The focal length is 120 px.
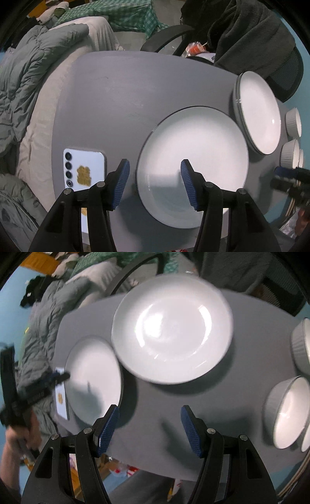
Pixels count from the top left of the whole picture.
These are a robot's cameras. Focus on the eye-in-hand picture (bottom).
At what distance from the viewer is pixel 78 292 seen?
1.629 feet

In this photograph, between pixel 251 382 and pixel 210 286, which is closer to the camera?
pixel 210 286

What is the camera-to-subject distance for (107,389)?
210mm

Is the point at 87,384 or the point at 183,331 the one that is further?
the point at 87,384

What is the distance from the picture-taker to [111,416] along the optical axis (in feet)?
0.310

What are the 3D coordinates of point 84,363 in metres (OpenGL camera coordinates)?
(-0.139, 0.031, -0.221)

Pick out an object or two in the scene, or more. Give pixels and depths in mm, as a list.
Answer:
- large plate (172, 331): 168 mm

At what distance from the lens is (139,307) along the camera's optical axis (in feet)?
0.551

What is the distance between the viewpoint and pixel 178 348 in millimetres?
167

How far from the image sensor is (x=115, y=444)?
221 mm

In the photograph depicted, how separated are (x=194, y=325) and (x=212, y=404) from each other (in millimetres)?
120

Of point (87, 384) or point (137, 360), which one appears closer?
point (137, 360)

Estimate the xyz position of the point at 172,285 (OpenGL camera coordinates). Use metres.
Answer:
(0.034, 0.144, -0.142)

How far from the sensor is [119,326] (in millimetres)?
167

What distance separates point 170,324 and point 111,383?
0.139 m

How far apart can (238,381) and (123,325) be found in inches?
7.74

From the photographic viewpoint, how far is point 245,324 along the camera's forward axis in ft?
0.431
